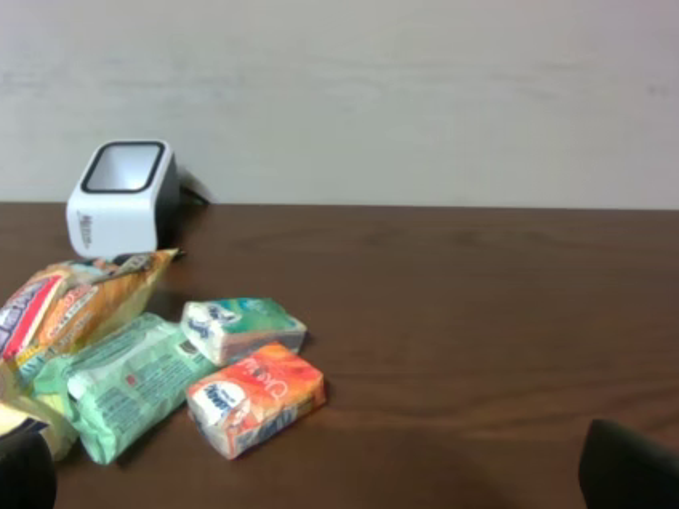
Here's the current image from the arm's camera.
(1) Of the two sideways gaps around the green pack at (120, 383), is the gap to the left border the smaller one?
Solution: yes
(2) From the camera's perspective, if the gripper moves sideways to knock the green pack aside, is the gripper side farthest from the green pack its left or right?
Solution: right
